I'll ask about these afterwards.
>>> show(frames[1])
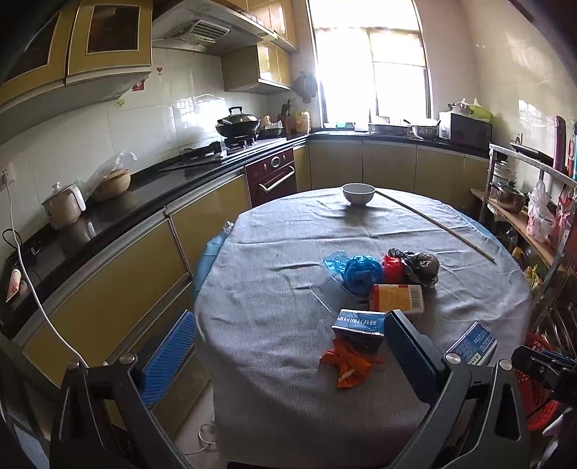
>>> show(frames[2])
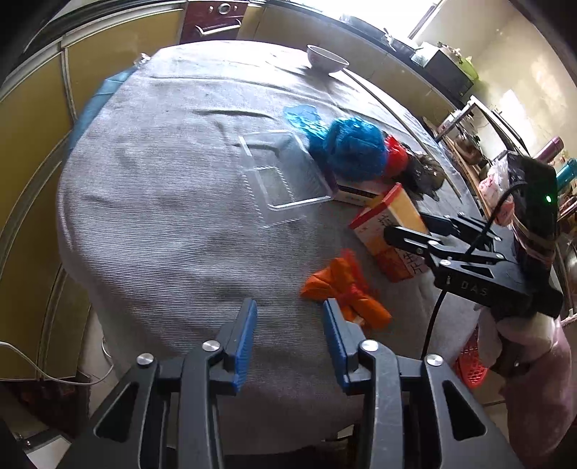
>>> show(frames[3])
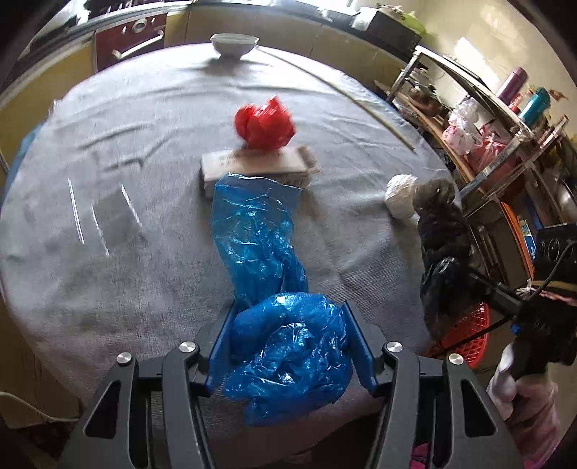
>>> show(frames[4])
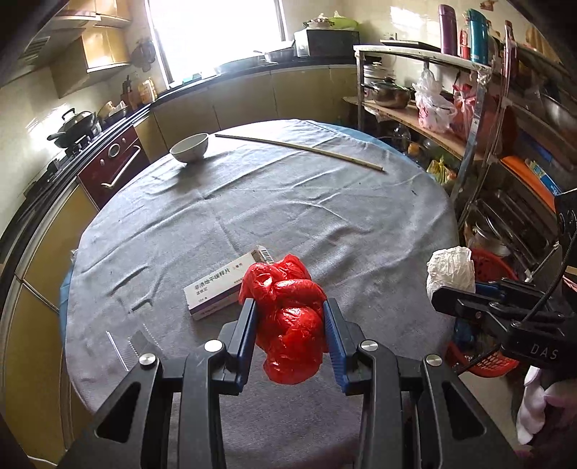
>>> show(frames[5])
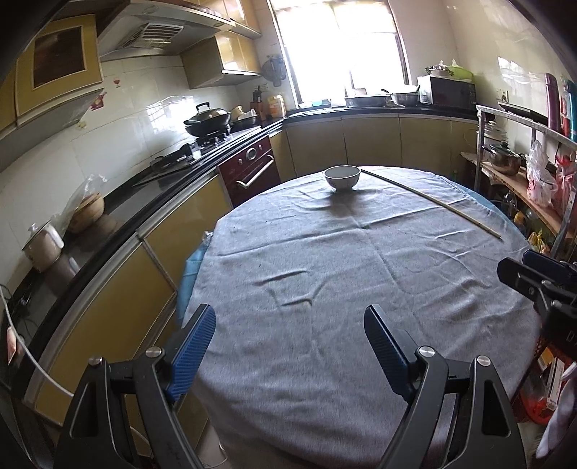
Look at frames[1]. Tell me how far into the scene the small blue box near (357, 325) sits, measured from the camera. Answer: 26.6 centimetres
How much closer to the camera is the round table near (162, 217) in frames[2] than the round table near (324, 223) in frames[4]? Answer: 16.8 centimetres
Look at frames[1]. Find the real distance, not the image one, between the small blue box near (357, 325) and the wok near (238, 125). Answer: 130.0 centimetres
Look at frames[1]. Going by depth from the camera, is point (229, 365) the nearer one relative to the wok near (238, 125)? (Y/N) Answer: Y
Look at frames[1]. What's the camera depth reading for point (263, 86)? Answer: 147.9 centimetres
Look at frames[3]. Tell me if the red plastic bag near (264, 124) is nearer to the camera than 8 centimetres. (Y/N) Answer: N
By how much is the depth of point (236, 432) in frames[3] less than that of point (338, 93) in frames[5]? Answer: 161.2 centimetres
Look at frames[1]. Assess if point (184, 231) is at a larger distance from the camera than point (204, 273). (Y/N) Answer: Y
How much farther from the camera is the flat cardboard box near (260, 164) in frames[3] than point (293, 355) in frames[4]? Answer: 10.5 centimetres
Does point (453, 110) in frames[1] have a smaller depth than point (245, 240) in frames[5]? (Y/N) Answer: N
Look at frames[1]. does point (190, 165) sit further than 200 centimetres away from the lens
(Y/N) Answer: N
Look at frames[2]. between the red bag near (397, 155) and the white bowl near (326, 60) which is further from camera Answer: the white bowl
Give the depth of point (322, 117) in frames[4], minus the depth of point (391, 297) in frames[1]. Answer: 113.4 centimetres
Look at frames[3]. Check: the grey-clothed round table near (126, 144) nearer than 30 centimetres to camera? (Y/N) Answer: Y
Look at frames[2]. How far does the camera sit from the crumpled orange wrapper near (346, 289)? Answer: 16.4 centimetres
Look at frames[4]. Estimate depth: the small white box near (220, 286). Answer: 26.2 centimetres
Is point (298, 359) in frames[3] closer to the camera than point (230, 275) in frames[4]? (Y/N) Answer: Y
